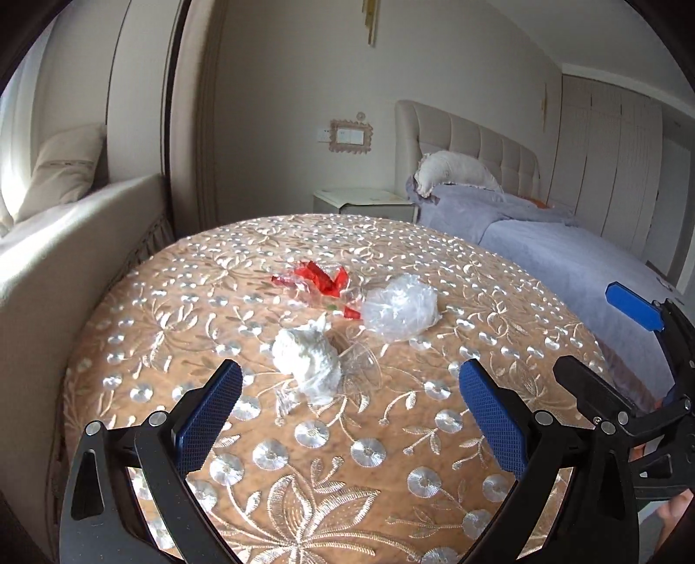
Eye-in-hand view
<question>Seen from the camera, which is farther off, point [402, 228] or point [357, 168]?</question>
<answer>point [357, 168]</answer>
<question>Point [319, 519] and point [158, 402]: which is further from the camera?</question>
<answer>point [158, 402]</answer>
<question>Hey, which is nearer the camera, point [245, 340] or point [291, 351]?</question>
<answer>point [291, 351]</answer>
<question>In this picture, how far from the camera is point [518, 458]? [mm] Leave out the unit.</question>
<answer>55</answer>
